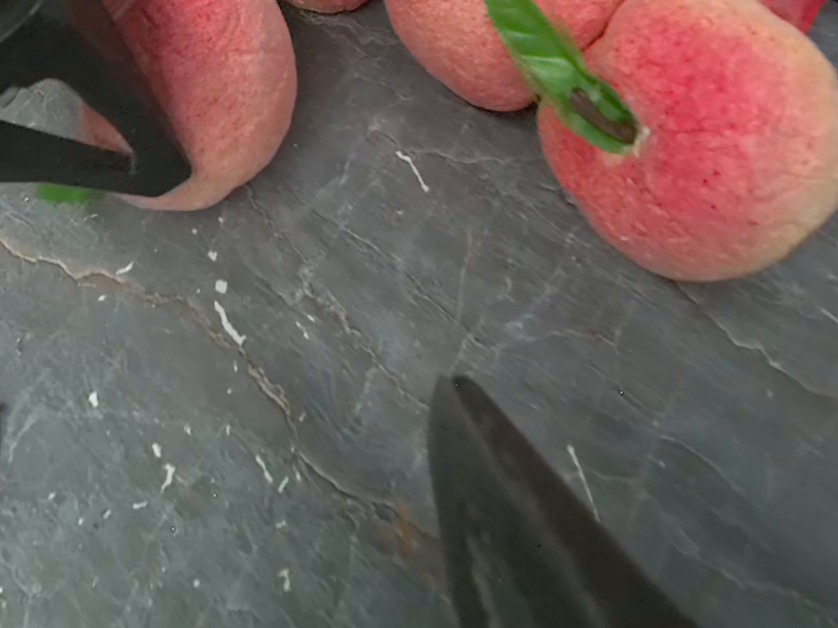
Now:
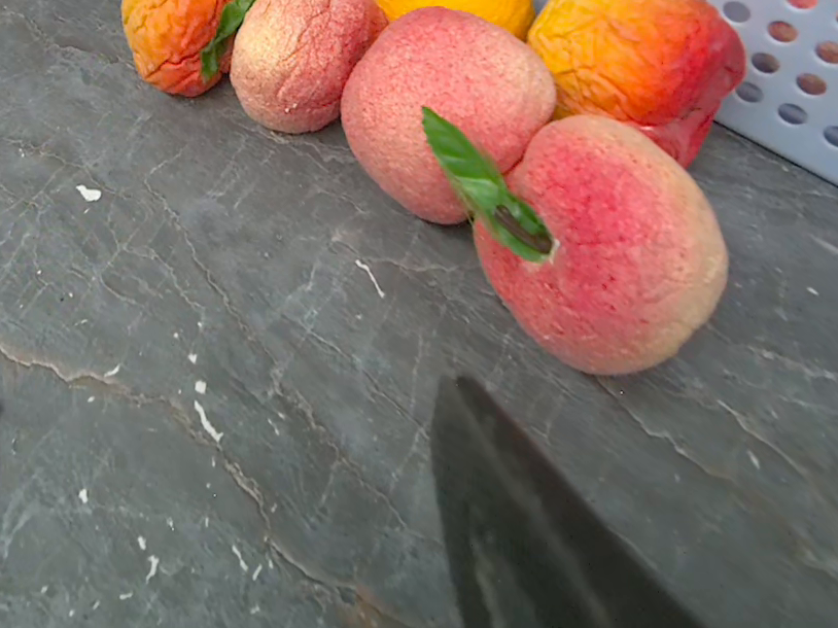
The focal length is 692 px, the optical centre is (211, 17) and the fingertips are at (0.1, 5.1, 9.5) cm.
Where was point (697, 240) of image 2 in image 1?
[829, 127]
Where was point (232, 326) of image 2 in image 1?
[256, 222]
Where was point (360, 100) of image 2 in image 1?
out of view
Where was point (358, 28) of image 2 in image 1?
out of view
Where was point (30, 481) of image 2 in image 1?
[36, 383]
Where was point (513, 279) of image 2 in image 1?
[586, 173]
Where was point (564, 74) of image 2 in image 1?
out of view
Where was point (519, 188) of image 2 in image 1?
[600, 68]
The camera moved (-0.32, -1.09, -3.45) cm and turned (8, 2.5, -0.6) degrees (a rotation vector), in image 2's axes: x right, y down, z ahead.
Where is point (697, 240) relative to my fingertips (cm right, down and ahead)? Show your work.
Same point in image 1: (829, 127)
Lens distortion: small
Without the rotation = (829, 127) rotated by (-8, -2.5, 0.6) degrees = (794, 229)
Parallax in x = 794 - 697 = 97 px
Pixels from centre = 794 - 211 = 583 px
Depth = (focal length * move right - pixels from centre * move ahead) / parallax = (692 * (-0.32) - 583 * (-3.45)) / 97 = (-221.44 - (-2011.35)) / 97 = 1789.91 / 97 = 18.5 cm
Right of the camera: about 13.0 cm
Down from the camera: about 5.6 cm
Offset = (right, down, depth) - fingertips = (13.0, 5.6, 18.5) - (0.1, 5.1, 9.5) = (12.9, 0.5, 9.0) cm
Between the fingers? no
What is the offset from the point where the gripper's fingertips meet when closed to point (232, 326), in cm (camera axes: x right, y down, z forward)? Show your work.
Same point in image 1: (256, 222)
Lens distortion: small
Without the rotation = (256, 222) rotated by (-8, -2.5, 0.6) degrees = (225, 332)
Parallax in x = 225 - 232 = -7 px, too small to triangulate
Depth: about 24.2 cm
Right of the camera: about 0.7 cm
Down from the camera: about 10.1 cm
Offset = (right, down, depth) - fingertips = (0.7, 10.1, 24.2) - (0.1, 5.1, 9.5) = (0.6, 5.0, 14.7) cm
Between the fingers? no
